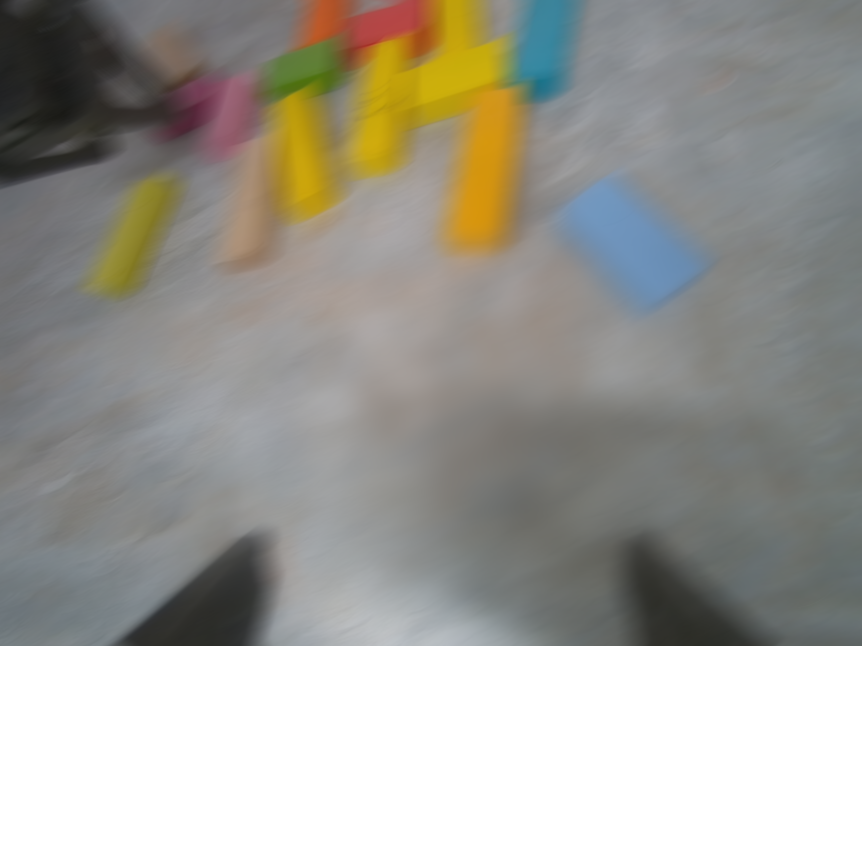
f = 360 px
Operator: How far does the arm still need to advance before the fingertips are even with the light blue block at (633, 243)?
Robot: 10.0 centimeters
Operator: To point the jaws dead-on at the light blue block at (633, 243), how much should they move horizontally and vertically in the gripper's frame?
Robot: Right: 8.4 centimeters, up: 5.2 centimeters
